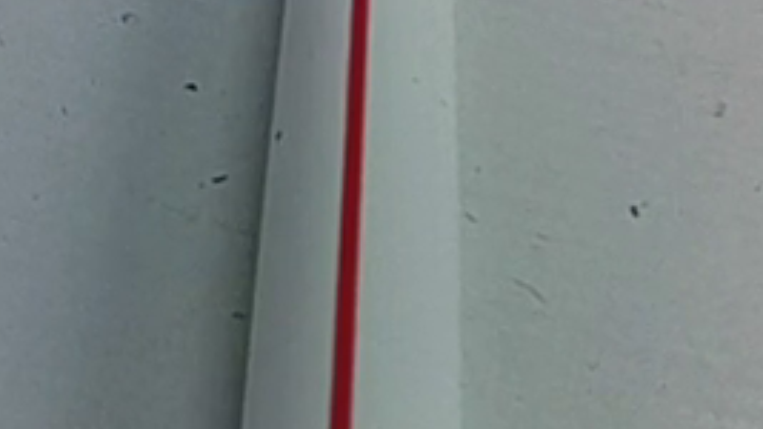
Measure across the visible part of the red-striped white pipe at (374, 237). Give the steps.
Physical span ~ 2.6 cm
Edges: (261, 229), (458, 244)
Apparent span = sqrt((458 - 261)**2 + (244 - 229)**2) = 198 px
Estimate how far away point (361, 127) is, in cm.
13.4
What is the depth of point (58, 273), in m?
0.132
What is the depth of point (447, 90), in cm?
14.2
